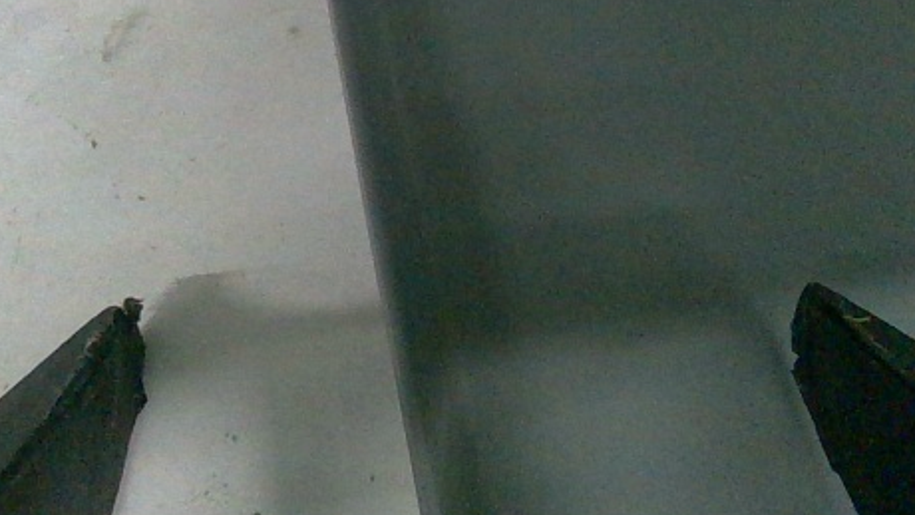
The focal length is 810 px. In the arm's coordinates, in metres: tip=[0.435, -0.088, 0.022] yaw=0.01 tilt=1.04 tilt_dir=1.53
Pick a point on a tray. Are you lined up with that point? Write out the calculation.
Tray: at (673, 6)
Spot straight below the gripper: (450, 337)
Error right in the picture ≈ 0.043 m
Error up in the picture ≈ 0.058 m
Picture right, in the arm's axes = (cos(yaw), sin(yaw)) = (cos(0.01), sin(0.01)) = (1.000, 0.010)
Picture up, in the arm's axes = (-sin(yaw), cos(yaw)) = (-0.010, 1.000)
Move = error right × picture right + error up × picture up = 0.043 × (1.000, 0.010) + 0.058 × (-0.010, 1.000) = (0.042, 0.058) m
New position = tip + move = (0.435, -0.088) + (0.042, 0.058) = (0.477, -0.030) m
Distance to move = √(0.042² + 0.058²) = 0.072 m
Lined up (within 0.02 m)? 0.072 ≥ 0.02, so no
